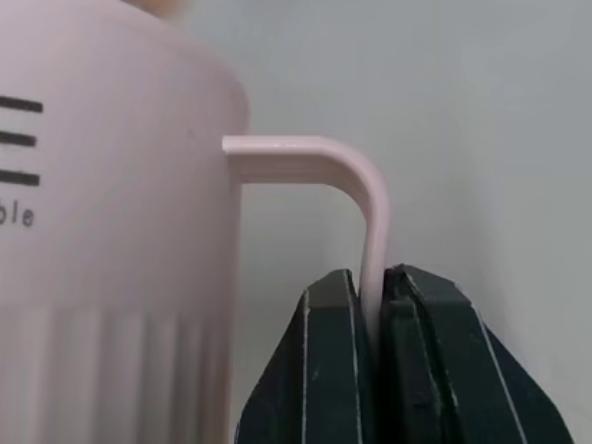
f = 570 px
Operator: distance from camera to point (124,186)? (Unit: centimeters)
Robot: Measured from the camera, point (124,186) is 8.1 cm away.
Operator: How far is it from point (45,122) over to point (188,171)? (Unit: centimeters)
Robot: distance from point (45,122) to point (188,171) is roughly 2.2 cm
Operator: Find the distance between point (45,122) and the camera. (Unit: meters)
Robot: Along the camera's viewing axis, point (45,122) is 0.077 m out.
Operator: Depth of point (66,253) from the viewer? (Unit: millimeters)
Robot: Seen from the camera, point (66,253) lies at a depth of 74 mm.
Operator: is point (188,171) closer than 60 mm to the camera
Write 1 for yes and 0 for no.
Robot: 0
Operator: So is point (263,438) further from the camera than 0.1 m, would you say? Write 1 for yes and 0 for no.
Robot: 0
